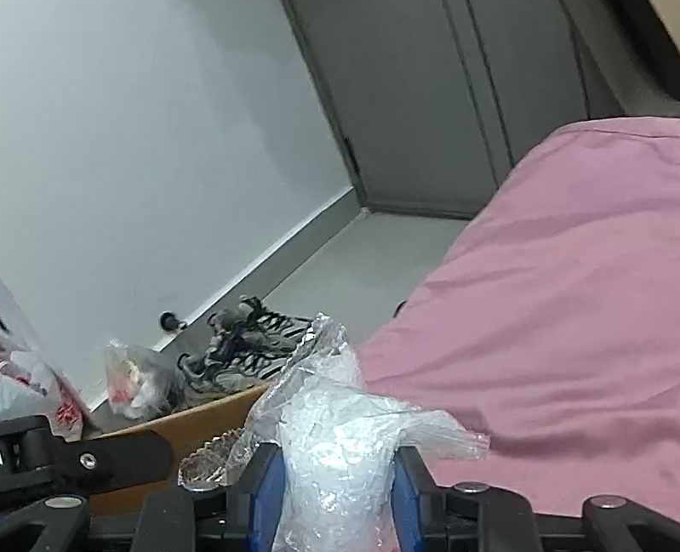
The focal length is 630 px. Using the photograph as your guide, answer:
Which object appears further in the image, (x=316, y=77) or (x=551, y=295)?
(x=316, y=77)

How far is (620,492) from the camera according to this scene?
0.938ft

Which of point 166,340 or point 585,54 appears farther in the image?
point 166,340

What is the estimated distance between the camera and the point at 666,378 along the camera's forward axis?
1.074ft

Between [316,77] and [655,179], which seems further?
[316,77]

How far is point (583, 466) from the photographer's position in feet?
1.013

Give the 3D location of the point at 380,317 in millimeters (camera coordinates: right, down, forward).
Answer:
(86, 88, 1343)

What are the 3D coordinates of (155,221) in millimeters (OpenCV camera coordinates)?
(-403, -121, 1351)

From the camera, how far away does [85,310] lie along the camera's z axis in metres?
1.254

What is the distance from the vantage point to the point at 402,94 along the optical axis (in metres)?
1.478

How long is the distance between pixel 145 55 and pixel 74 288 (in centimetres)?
52.0

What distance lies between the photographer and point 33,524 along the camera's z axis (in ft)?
0.267

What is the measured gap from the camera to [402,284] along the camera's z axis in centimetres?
142.0

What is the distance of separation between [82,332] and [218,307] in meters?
0.335

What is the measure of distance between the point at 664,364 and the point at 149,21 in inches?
49.74

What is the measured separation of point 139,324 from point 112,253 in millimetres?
171

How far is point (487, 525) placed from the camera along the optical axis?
84 millimetres

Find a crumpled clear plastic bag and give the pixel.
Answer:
(334,460)
